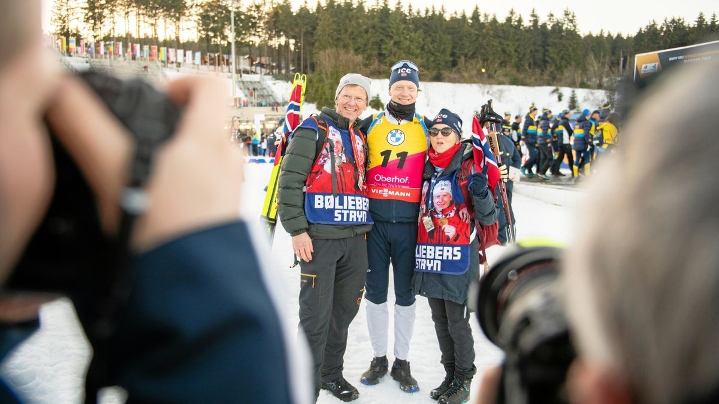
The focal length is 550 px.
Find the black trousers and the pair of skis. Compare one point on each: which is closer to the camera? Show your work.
Black trousers: at (331, 300), depth ≈ 277.7 cm
Pair of skis: at (281, 150), depth ≈ 348.2 cm
Comparison: 277.7 < 348.2
Closer to the camera: black trousers
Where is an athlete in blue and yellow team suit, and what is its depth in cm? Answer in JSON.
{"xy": [392, 221], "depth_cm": 295.6}
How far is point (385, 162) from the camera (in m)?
2.96
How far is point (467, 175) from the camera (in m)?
2.87
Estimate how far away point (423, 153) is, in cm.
301.0
